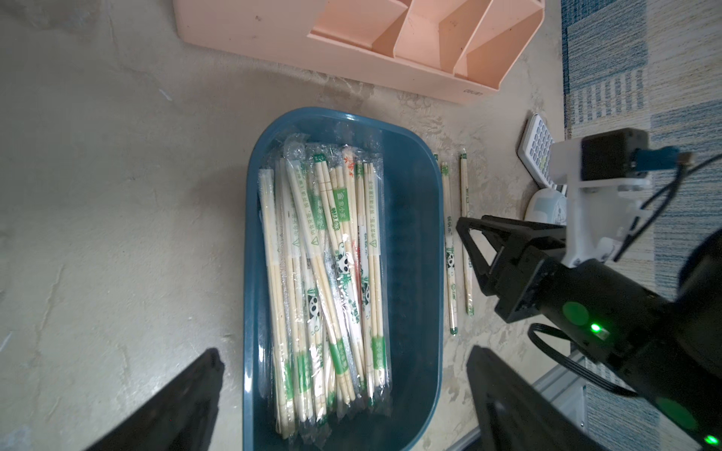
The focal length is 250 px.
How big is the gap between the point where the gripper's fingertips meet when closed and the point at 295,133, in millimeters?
141

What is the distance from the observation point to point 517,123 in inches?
15.91

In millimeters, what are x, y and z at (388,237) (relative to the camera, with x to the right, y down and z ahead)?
(39, 18, 263)

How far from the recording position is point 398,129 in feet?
0.641

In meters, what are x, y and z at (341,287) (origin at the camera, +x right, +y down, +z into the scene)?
(-0.008, 0.055, 0.219)

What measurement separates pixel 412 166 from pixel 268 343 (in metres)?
0.184

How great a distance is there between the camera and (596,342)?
0.174 meters

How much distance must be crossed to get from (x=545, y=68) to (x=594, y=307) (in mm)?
454

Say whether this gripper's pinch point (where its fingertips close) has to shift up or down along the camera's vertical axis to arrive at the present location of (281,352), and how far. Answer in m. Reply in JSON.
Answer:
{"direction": "down", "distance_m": 0.045}

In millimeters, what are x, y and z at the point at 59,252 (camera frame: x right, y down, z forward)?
(-176, 19, 152)

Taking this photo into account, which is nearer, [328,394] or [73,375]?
[73,375]

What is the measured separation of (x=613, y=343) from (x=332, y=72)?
0.286 m

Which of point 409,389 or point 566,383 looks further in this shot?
point 566,383

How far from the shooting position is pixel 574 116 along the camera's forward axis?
0.522m

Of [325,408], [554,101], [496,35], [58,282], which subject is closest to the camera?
[58,282]

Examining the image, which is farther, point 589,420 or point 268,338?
point 589,420

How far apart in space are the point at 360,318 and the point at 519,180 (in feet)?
1.144

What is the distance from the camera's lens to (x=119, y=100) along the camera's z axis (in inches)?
6.53

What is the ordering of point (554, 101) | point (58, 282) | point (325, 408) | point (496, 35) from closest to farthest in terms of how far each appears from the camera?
point (58, 282) < point (325, 408) < point (496, 35) < point (554, 101)

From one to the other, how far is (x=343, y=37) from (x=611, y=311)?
0.286m

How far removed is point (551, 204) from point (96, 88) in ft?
1.729

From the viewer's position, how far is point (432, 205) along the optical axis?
0.225 m

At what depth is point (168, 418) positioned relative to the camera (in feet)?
0.218

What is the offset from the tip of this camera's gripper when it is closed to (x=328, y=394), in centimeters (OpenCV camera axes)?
(-1.9, 8.9, 12.0)

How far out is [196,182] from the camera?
187mm

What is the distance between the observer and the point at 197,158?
0.614 ft

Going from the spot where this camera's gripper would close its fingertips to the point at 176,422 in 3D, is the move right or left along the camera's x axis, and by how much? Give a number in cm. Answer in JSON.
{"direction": "left", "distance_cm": 4.8}
